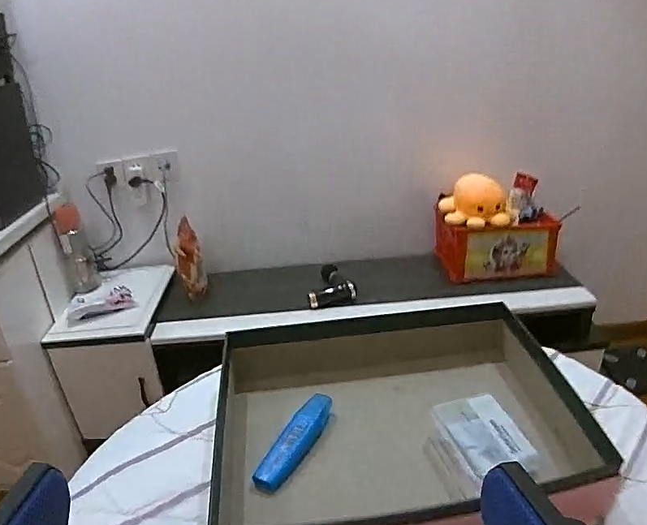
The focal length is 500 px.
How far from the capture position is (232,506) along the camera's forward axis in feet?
1.082

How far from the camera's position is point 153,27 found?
1.230 meters

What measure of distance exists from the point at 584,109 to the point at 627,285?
0.694 metres

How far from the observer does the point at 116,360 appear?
1176 millimetres

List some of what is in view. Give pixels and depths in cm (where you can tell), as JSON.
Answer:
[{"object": "red crate", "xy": [493, 238], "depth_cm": 130.9}, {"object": "clear dental flosser case", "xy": [485, 438]}, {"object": "low dark bench", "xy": [364, 291], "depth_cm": 133.2}, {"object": "blue highlighter", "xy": [292, 452], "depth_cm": 37.3}]

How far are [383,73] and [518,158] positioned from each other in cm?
48.9

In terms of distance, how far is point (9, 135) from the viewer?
112.9 cm

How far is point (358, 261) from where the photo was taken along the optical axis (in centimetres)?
152.1

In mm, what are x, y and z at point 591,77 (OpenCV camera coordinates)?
(860, -607, 1357)

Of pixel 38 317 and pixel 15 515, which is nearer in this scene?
pixel 15 515

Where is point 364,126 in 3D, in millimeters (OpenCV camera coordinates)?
(120, -390, 1392)

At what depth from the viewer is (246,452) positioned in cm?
39.2

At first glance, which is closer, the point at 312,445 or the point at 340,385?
the point at 312,445

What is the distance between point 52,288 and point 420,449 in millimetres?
1193

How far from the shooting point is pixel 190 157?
1384mm

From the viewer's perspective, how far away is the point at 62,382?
1.191 metres

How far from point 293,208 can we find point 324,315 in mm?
386

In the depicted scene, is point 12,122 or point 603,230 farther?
point 603,230
